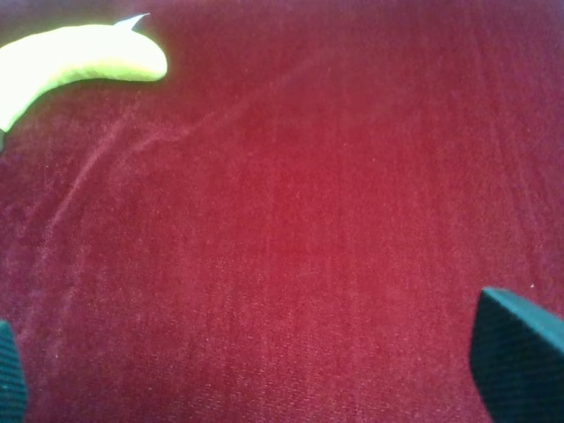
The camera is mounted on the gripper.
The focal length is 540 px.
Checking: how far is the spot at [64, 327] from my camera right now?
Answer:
14.9 inches
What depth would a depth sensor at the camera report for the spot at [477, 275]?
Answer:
15.2 inches
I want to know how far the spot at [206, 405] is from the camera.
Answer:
13.5 inches
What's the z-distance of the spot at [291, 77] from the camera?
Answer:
20.2 inches
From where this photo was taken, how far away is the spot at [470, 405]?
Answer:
13.2 inches
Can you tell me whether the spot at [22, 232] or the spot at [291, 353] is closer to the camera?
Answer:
The spot at [291, 353]
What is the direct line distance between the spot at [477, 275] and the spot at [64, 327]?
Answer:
11.5 inches
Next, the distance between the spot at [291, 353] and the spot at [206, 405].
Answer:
2.5 inches
